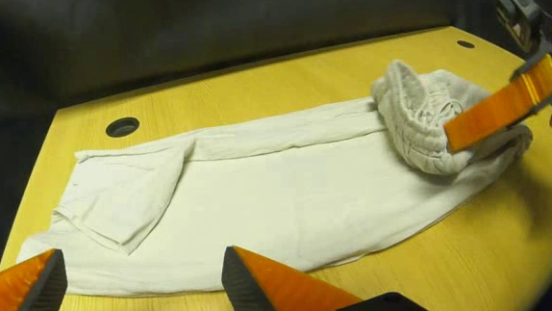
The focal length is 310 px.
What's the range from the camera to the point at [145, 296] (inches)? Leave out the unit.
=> 7.8
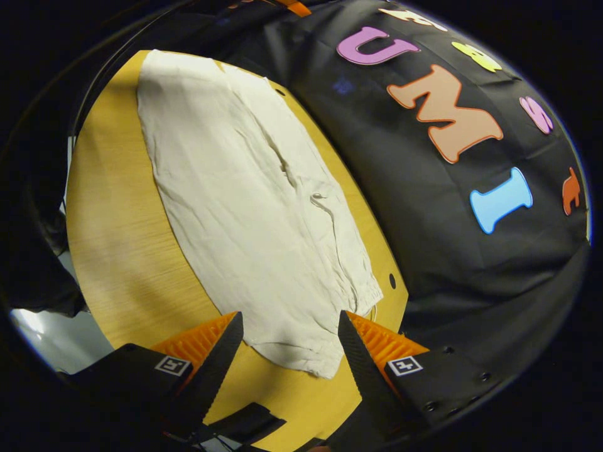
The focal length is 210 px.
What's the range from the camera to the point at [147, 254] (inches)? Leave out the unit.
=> 5.3
